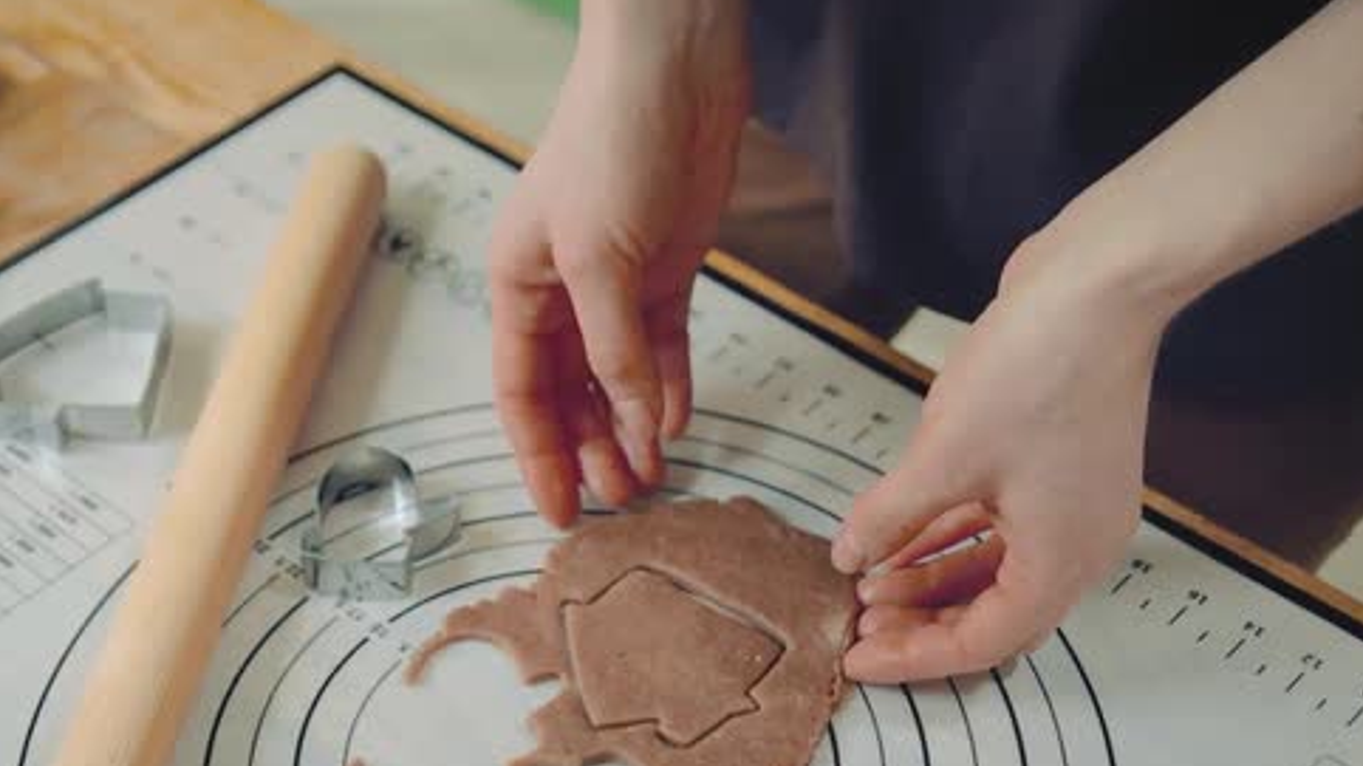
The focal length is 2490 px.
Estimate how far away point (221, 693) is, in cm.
71.3
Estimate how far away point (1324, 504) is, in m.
0.883
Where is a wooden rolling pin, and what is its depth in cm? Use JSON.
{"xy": [205, 538], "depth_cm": 72.4}
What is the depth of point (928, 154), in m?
0.902
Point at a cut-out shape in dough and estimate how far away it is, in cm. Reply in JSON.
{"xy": [663, 657], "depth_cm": 72.5}
